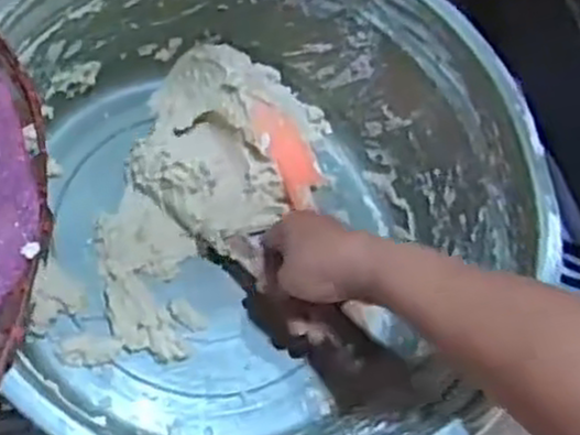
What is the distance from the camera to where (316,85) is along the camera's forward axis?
737 mm

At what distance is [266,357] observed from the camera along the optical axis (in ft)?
2.174

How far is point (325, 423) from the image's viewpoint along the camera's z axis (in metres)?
0.652

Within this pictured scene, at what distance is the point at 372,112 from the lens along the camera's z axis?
715 millimetres

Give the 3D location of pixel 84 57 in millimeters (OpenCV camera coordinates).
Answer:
(-175, -136, 667)

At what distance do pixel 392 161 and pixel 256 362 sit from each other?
0.208 m

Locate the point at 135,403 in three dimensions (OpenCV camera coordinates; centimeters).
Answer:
(-11.8, 13.9, 62.1)

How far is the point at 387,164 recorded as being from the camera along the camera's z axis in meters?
0.730

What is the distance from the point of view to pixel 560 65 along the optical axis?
2.379 ft

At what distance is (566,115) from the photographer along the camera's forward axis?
0.739 m

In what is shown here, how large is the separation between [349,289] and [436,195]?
16.7 cm

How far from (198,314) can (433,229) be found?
19.5 cm

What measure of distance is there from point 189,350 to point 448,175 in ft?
0.787

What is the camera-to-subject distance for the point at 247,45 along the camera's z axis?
731mm

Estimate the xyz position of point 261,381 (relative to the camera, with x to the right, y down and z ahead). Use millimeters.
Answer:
(-26, 124, 654)

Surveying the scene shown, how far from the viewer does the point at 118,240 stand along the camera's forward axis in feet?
2.160
